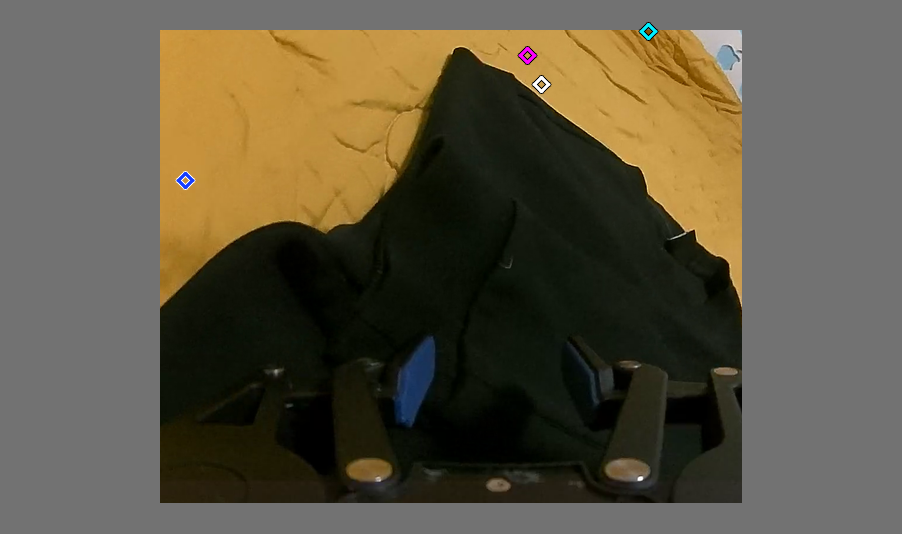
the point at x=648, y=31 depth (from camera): 1088 millimeters
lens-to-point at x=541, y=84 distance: 385 millimeters
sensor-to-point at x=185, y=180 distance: 121 millimeters
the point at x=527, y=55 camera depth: 407 millimeters
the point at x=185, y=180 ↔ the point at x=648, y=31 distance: 1350 millimeters
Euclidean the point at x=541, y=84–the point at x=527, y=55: 48 millimeters
